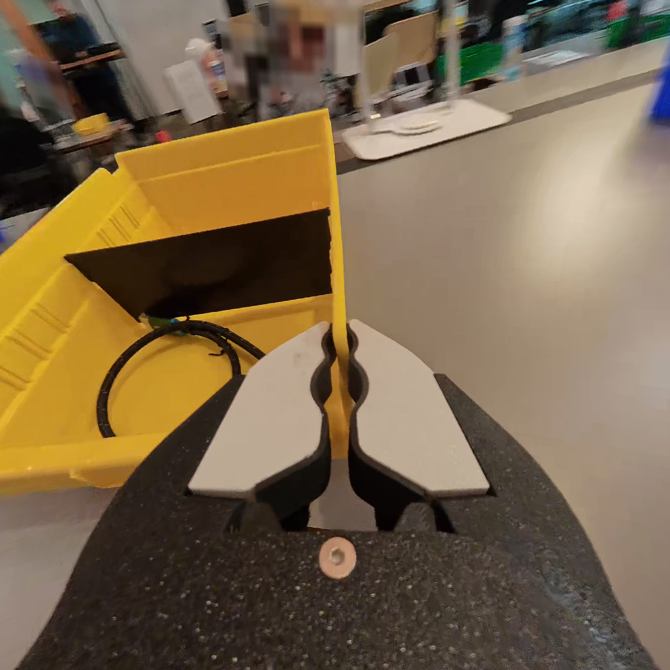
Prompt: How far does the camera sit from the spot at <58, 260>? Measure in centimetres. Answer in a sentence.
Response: The camera is separated from the spot at <58, 260> by 21.7 cm.

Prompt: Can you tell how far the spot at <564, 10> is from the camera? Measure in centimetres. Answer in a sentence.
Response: Measured from the camera, the spot at <564, 10> is 388.5 cm away.

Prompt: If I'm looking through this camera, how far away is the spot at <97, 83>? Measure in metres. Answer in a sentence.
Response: From the viewpoint of this photo, the spot at <97, 83> is 4.413 m away.

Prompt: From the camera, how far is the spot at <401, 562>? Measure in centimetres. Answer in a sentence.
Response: The spot at <401, 562> sits 4.7 cm from the camera.

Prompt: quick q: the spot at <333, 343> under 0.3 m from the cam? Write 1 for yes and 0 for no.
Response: 1

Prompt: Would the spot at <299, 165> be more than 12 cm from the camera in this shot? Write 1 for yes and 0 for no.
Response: 1

